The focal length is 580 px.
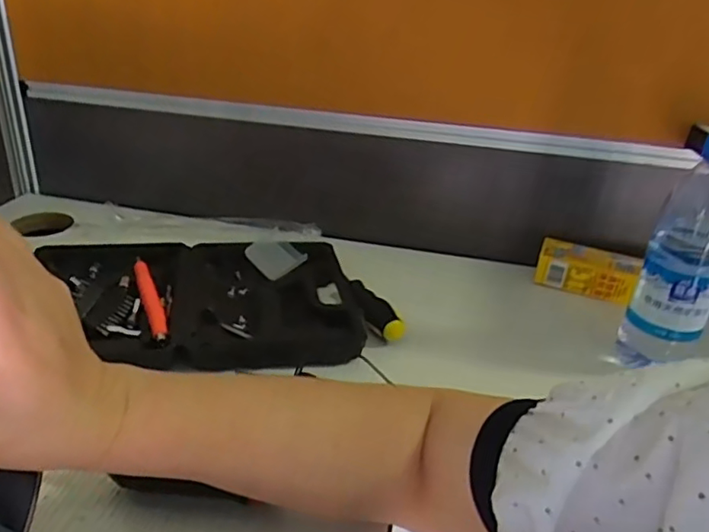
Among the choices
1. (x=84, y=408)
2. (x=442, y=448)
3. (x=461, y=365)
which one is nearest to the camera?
(x=84, y=408)

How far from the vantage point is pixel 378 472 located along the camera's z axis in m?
0.328

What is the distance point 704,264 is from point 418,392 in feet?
0.952

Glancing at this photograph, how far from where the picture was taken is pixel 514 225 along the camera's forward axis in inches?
29.21

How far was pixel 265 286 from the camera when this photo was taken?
63.3 centimetres

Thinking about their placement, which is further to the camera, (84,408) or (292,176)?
(292,176)

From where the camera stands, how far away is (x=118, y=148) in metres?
0.795

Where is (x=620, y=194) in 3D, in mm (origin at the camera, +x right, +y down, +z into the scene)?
(309, -83, 694)

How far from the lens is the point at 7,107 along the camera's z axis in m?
0.774

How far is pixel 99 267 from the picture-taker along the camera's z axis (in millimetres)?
630

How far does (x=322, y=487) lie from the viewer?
323 mm

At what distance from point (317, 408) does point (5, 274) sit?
0.176m

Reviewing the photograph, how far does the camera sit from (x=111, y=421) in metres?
0.260

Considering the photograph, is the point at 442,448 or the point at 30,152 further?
the point at 30,152

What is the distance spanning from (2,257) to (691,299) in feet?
1.698

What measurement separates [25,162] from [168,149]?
0.774 feet

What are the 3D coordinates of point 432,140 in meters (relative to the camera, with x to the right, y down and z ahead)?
(0.092, -0.150, 0.698)

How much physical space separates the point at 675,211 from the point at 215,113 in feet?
1.712

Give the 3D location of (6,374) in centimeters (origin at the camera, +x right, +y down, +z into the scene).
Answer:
(-13.6, 4.2, 21.7)

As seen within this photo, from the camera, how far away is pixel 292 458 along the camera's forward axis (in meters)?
0.313

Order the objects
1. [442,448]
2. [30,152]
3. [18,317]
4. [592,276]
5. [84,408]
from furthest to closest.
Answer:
[30,152], [592,276], [442,448], [84,408], [18,317]

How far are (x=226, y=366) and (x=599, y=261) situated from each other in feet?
1.448

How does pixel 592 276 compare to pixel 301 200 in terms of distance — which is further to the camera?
pixel 301 200
